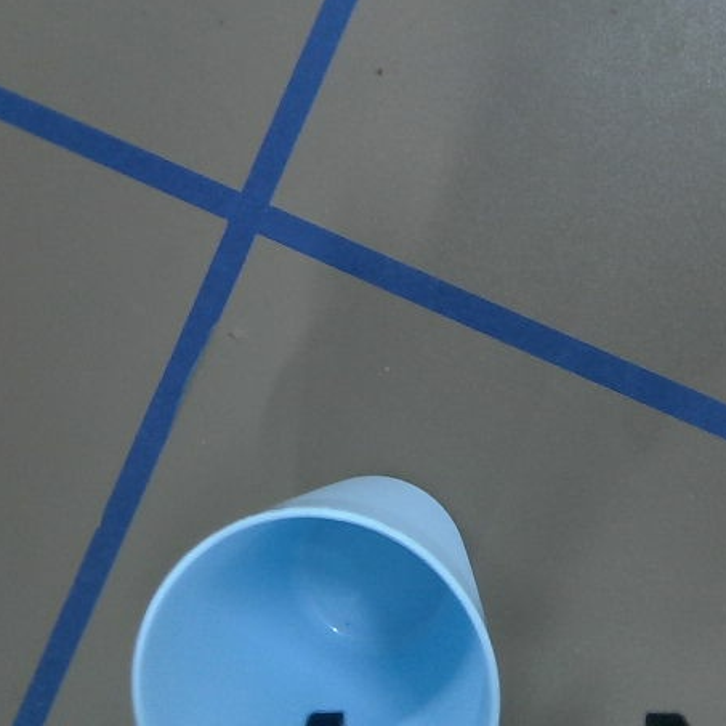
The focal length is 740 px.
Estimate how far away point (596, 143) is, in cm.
22.3
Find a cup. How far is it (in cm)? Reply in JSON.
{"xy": [334, 601], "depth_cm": 23.1}
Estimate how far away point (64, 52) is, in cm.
23.8
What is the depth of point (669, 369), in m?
0.22
